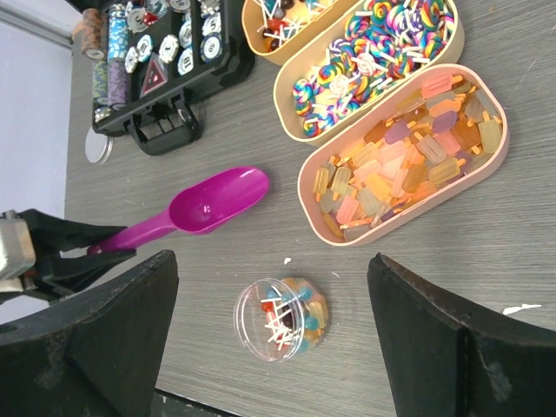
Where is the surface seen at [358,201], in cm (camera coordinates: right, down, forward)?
(8.0, -0.6, 37.4)

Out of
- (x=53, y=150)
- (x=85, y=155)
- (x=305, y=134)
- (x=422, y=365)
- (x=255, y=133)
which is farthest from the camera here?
(x=53, y=150)

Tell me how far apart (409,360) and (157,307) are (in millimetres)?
80

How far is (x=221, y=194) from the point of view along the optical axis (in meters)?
0.458

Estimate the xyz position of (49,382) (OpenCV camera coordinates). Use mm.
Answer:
(-40, 31, 66)

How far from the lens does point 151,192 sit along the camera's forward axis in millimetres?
616

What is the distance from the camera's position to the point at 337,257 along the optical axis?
0.400 m

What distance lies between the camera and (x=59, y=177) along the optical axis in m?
0.830

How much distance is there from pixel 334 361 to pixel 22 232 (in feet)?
1.037

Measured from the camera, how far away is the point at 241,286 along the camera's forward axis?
0.479 metres

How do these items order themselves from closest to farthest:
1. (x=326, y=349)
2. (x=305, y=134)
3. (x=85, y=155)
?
(x=326, y=349) < (x=305, y=134) < (x=85, y=155)

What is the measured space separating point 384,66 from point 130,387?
356 mm

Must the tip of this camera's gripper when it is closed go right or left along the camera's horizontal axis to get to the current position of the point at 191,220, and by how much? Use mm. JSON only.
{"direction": "left", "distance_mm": 100}

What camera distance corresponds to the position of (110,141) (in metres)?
0.709

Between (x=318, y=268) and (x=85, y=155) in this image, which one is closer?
(x=318, y=268)

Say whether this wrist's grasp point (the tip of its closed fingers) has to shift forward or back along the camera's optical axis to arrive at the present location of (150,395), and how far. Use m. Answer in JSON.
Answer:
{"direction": "back", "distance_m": 0.030}

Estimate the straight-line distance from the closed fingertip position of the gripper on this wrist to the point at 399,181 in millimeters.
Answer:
238

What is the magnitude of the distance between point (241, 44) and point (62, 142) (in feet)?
1.913

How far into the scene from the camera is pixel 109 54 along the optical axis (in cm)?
60.4

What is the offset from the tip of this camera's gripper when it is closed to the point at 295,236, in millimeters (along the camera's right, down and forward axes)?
(23, 13, 286)

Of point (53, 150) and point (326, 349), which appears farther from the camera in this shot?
point (53, 150)

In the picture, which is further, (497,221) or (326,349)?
(326,349)

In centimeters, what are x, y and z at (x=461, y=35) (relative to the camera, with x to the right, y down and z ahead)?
(15.7, -14.8, 32.0)

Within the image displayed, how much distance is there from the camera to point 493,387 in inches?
2.46

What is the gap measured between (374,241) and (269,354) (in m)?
0.170

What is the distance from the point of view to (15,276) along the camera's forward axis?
322 mm

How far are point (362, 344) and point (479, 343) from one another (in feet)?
1.086
